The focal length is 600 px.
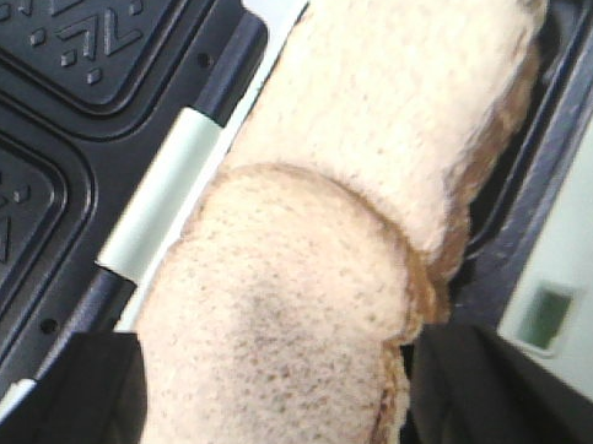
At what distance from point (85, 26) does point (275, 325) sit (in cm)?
14.2

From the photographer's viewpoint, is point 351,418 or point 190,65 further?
point 190,65

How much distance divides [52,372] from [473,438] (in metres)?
0.063

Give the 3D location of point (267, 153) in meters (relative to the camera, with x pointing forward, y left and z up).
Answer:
(0.217, 0.011, 0.025)

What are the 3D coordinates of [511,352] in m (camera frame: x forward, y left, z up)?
(0.092, -0.032, -0.019)

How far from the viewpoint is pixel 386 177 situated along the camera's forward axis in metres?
0.181

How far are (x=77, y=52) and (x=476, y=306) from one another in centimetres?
17.1

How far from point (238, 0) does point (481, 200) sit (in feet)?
0.478

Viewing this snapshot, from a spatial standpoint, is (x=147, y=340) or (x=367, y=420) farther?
(x=147, y=340)

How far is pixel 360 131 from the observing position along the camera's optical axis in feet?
0.639

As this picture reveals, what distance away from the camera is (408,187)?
0.174 meters

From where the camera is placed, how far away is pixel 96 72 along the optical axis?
0.766ft

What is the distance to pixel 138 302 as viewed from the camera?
24.7 cm

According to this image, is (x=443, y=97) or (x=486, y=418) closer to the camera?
(x=486, y=418)

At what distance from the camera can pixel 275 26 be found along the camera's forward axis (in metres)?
0.272

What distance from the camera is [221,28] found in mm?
259

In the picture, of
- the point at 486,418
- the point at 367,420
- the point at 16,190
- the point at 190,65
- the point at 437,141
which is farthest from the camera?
the point at 190,65

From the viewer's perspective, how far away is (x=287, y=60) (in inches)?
9.21

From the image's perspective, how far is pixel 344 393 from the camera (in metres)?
0.153

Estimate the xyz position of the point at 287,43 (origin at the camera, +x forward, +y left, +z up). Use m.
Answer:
(0.241, 0.003, 0.071)

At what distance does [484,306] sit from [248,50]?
0.157m

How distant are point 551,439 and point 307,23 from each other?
0.633ft

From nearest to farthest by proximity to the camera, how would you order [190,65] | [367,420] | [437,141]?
[367,420]
[437,141]
[190,65]
